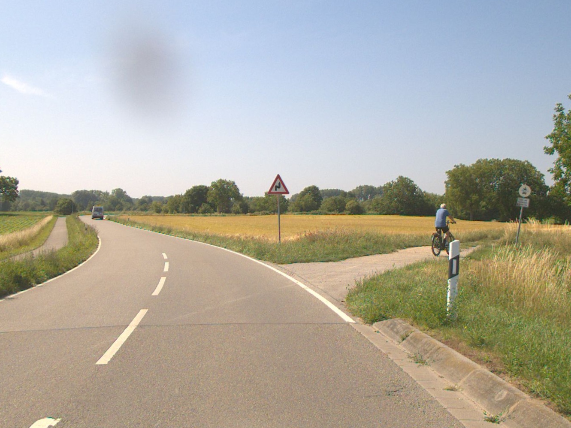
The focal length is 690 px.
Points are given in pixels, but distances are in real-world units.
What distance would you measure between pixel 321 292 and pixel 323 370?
6.54 m

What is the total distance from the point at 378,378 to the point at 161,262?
16937 millimetres

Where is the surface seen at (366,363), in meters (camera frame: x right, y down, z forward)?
(0.82, 1.45, 7.08)

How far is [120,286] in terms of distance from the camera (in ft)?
49.9

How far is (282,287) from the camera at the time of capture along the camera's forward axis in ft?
46.9

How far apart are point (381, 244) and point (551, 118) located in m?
31.0

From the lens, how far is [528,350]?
6.93 m

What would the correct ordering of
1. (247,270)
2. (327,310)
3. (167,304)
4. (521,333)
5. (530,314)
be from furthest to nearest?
(247,270) → (167,304) → (327,310) → (530,314) → (521,333)

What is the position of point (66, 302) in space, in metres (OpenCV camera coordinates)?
(-4.06, 1.56, 12.78)

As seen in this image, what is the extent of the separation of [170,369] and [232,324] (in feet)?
8.70

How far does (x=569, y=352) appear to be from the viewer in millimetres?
6822

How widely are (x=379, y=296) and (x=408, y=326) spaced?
254 centimetres

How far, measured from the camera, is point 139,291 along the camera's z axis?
46.0ft

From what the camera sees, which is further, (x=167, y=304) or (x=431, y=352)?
(x=167, y=304)

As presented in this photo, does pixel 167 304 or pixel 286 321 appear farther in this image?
pixel 167 304

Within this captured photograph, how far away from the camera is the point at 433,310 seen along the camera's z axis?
853 cm

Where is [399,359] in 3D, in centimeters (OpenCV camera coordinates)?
(119, 145, 727)

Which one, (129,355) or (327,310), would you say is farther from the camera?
(327,310)

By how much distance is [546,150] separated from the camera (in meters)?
50.7

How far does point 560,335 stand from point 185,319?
16.5 ft

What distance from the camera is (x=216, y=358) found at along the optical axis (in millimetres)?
7346

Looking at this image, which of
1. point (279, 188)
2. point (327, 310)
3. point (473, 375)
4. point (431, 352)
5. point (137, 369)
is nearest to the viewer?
point (473, 375)

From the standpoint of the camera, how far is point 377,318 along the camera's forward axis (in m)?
9.66
